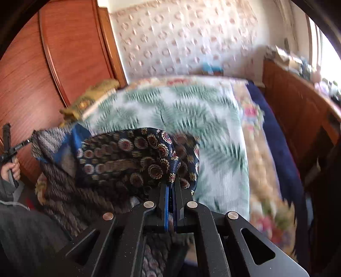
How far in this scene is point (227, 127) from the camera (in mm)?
266

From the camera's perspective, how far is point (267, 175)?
1.292 ft

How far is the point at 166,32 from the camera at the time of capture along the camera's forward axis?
1.470m

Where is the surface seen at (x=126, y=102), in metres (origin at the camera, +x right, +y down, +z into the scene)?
(-0.155, -0.156, 0.445)

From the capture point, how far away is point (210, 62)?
65.82 inches

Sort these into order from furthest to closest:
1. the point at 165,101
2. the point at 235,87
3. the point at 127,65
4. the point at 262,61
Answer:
the point at 127,65
the point at 262,61
the point at 235,87
the point at 165,101

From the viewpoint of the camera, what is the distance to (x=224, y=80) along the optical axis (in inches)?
46.94

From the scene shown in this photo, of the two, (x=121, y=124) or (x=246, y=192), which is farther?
(x=121, y=124)

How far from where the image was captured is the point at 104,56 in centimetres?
106.9

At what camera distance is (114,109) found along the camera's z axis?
0.429 metres

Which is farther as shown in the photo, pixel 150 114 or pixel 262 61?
pixel 262 61

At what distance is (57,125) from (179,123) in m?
1.034

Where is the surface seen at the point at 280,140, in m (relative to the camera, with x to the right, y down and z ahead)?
(0.583, -0.023, 0.506)

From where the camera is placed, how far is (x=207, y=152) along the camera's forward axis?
0.229 metres

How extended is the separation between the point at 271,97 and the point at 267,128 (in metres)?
1.251

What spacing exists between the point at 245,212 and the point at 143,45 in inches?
94.01

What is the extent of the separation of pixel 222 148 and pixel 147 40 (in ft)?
7.348

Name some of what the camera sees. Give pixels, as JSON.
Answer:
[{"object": "patterned navy garment", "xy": [128, 153]}]
